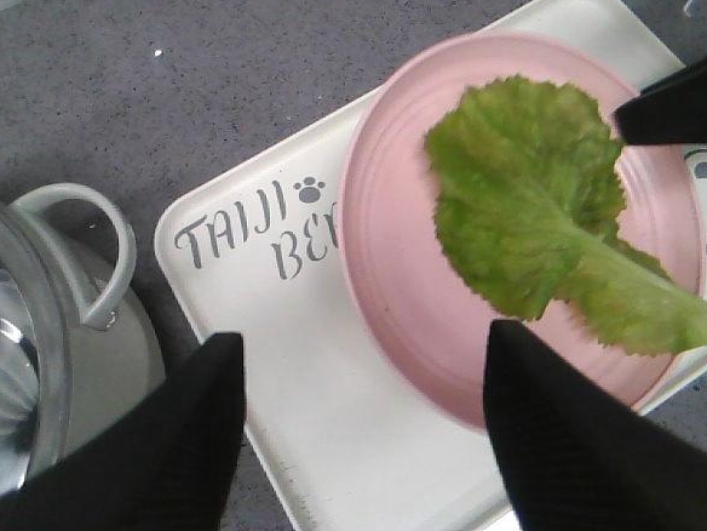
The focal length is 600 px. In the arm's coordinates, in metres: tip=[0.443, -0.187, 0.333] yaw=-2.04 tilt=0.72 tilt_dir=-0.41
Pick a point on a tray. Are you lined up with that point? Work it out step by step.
Tray: pixel (357, 452)
Spot straight below the gripper: (370, 405)
Error right in the picture ≈ -0.008 m
Error up in the picture ≈ -0.026 m
Picture right, in the arm's axes = (cos(yaw), sin(yaw)) = (cos(-2.04), sin(-2.04)) = (-0.452, -0.892)
Picture up, in the arm's axes = (-sin(yaw), cos(yaw)) = (0.892, -0.452)
Move = error right * picture right + error up * picture up = -0.008 * (-0.452, -0.892) + (-0.026) * (0.892, -0.452) = (-0.020, 0.019) m
New position = tip + move = (0.443, -0.187) + (-0.020, 0.019) = (0.423, -0.168) m
Length of the move = sqrt((-0.020)^2 + 0.019^2) = 0.028 m
Lined up (within 0.02 m)? 0.028 >= 0.02, so no
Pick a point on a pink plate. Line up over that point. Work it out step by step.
Pink plate: pixel (425, 318)
Spot straight below the gripper: (370, 405)
Error right in the picture ≈ 0.028 m
Error up in the picture ≈ 0.039 m
Picture right, in the arm's axes = (cos(yaw), sin(yaw)) = (cos(-2.04), sin(-2.04)) = (-0.452, -0.892)
Picture up, in the arm's axes = (-sin(yaw), cos(yaw)) = (0.892, -0.452)
Move = error right * picture right + error up * picture up = 0.028 * (-0.452, -0.892) + 0.039 * (0.892, -0.452) = (0.022, -0.043) m
New position = tip + move = (0.443, -0.187) + (0.022, -0.043) = (0.465, -0.230) m
Length of the move = sqrt(0.022^2 + (-0.043)^2) = 0.048 m
Lined up already (within 0.02 m)? 0.048 >= 0.02, so no
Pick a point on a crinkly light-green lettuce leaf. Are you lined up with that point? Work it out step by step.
Crinkly light-green lettuce leaf: pixel (524, 154)
Spot straight below the gripper: (370, 405)
Error right in the picture ≈ 0.077 m
Error up in the picture ≈ 0.114 m
Picture right, in the arm's axes = (cos(yaw), sin(yaw)) = (cos(-2.04), sin(-2.04)) = (-0.452, -0.892)
Picture up, in the arm's axes = (-sin(yaw), cos(yaw)) = (0.892, -0.452)
Move = error right * picture right + error up * picture up = 0.077 * (-0.452, -0.892) + 0.114 * (0.892, -0.452) = (0.067, -0.120) m
New position = tip + move = (0.443, -0.187) + (0.067, -0.120) = (0.510, -0.307) m
Length of the move = sqrt(0.067^2 + (-0.120)^2) = 0.137 m
Lined up (within 0.02 m)? 0.137 >= 0.02, so no
